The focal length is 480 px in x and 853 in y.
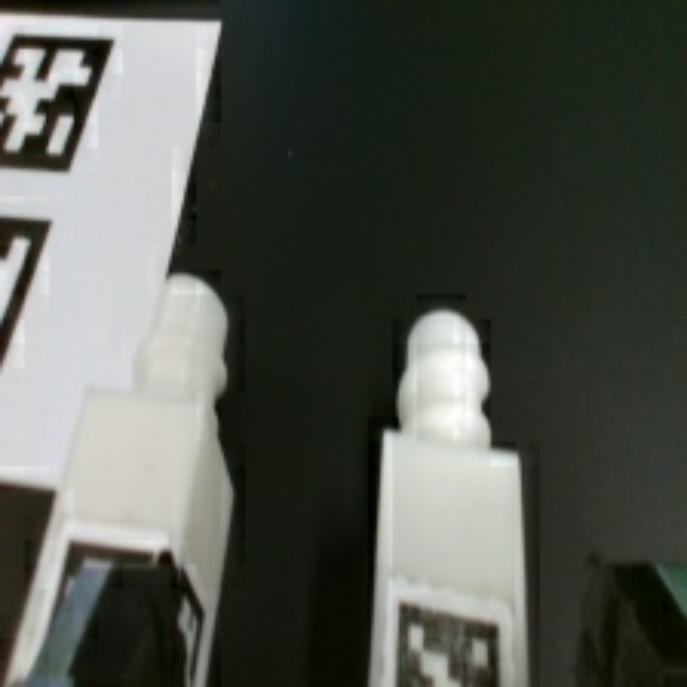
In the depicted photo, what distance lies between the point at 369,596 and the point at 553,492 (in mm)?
55

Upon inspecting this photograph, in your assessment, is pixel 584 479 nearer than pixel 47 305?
Yes

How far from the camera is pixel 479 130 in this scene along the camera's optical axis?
189mm

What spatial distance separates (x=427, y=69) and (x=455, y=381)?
0.106 meters

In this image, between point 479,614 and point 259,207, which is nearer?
point 479,614

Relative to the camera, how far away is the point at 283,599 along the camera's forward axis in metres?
0.130

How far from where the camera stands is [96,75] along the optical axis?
20.5 cm

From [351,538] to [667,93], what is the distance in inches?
6.45

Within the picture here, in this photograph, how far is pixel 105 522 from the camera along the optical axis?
0.107 m

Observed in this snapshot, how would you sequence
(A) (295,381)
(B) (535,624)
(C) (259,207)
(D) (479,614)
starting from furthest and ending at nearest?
(C) (259,207) > (A) (295,381) > (B) (535,624) > (D) (479,614)

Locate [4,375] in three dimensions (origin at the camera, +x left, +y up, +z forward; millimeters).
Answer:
(110, -7, 155)

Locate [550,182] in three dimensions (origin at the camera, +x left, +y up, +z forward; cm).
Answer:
(-7.4, 3.2, 17.9)

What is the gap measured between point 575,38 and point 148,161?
0.177 m

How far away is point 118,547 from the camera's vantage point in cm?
10.5

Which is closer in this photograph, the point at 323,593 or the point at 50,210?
the point at 323,593

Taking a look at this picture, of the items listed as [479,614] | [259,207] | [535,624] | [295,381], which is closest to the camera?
[479,614]

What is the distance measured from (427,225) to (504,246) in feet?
0.088

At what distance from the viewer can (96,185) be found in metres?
0.183

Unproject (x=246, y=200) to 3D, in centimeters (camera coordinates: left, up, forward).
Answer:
(3.8, 2.9, 17.9)

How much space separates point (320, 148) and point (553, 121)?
0.091m

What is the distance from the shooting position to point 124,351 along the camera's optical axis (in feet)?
0.518

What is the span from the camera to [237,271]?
168 millimetres

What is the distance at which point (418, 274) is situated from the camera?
0.543 ft
